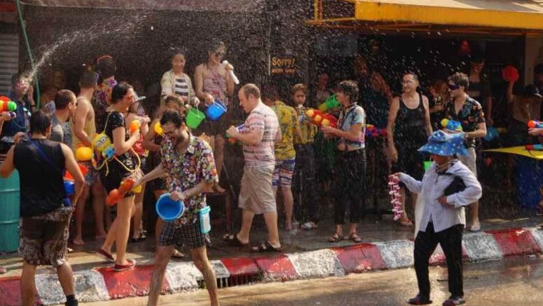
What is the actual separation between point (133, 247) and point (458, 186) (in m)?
3.93

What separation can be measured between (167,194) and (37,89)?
3597 mm

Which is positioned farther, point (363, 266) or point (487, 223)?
point (487, 223)

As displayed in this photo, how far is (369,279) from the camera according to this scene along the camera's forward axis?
10247mm

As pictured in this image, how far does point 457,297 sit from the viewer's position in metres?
8.79

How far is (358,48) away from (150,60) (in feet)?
11.2

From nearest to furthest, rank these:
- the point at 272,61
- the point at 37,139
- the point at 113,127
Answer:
the point at 37,139, the point at 113,127, the point at 272,61

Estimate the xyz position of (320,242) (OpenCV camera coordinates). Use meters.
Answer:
(0.57, 1.04, 11.38)

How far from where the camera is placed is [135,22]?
13589 millimetres

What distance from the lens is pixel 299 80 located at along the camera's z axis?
44.9 feet

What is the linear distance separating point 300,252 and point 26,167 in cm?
379

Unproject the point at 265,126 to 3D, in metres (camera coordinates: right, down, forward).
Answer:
(-0.07, -0.29, 10.65)

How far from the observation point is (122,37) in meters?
13.7

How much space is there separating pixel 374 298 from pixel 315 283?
97 centimetres

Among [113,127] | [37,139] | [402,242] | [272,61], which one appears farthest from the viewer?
[272,61]

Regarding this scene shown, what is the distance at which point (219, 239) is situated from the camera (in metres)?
11.5

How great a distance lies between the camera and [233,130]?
10040 mm

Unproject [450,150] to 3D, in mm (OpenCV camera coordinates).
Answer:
(1568, -22, 8579)

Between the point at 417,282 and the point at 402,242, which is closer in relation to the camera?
the point at 417,282

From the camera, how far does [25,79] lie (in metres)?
10.8

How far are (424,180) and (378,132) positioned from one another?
4.75 m

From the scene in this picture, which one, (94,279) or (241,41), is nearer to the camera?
(94,279)

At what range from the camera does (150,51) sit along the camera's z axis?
1398 centimetres
